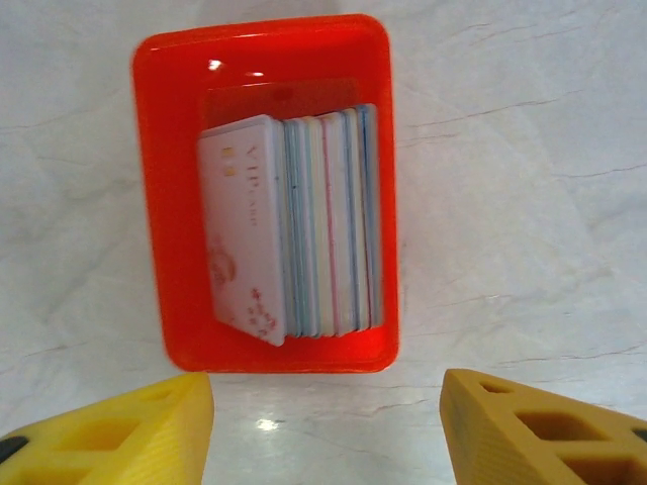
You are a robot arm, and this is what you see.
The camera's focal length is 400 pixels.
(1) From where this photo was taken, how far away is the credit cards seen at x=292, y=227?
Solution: 15 centimetres
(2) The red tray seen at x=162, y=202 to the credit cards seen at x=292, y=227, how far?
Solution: 5 centimetres
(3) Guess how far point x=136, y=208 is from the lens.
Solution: 20 centimetres
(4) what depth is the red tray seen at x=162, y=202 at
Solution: 16 centimetres
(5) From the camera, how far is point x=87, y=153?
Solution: 20 centimetres
